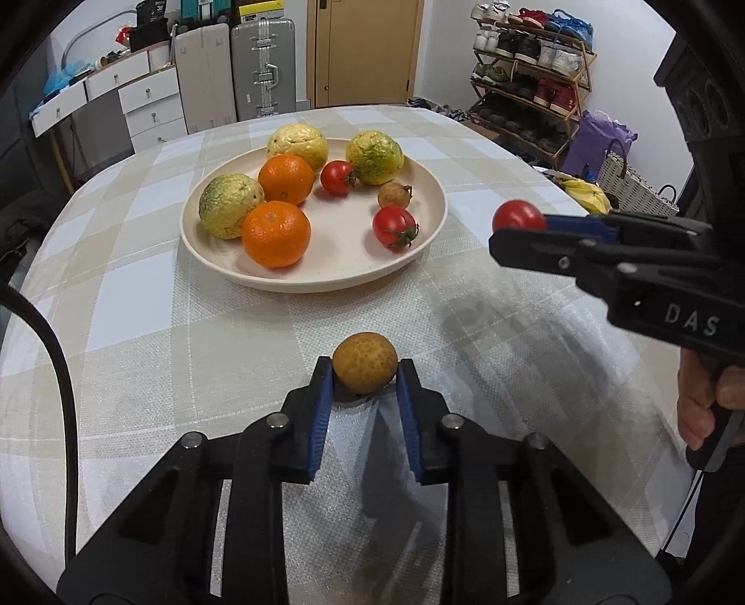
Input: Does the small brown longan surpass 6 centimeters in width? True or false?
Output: false
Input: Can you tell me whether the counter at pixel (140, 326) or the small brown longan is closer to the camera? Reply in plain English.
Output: Looks like the small brown longan.
